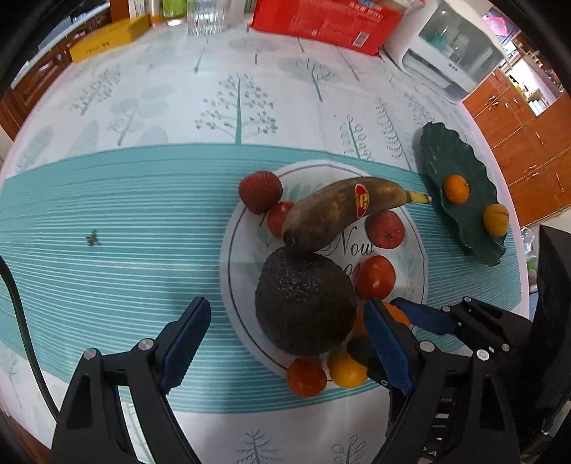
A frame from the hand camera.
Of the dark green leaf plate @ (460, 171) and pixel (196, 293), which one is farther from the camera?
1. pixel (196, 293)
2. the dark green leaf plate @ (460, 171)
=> 2
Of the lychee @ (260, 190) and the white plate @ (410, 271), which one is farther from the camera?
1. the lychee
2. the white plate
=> 2
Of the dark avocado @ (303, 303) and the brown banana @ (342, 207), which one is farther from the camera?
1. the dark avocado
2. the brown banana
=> 2
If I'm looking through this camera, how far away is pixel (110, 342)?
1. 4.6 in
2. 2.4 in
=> 1
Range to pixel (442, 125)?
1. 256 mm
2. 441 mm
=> 1
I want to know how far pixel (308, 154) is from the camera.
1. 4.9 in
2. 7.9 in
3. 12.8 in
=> 2
